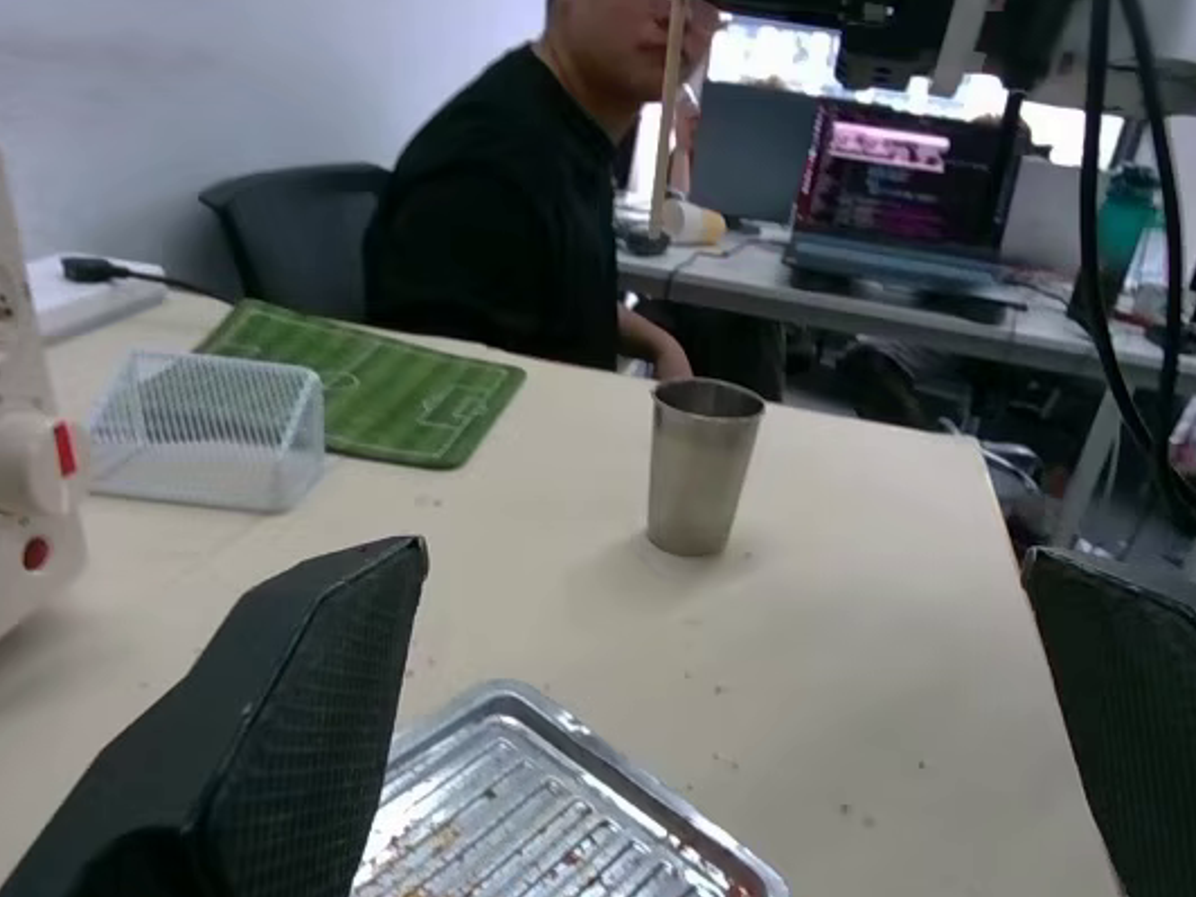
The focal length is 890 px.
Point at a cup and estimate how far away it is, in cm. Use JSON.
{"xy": [703, 420], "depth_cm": 45.8}
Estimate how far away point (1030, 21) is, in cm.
27.9
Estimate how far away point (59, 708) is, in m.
0.33
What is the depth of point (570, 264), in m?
0.96
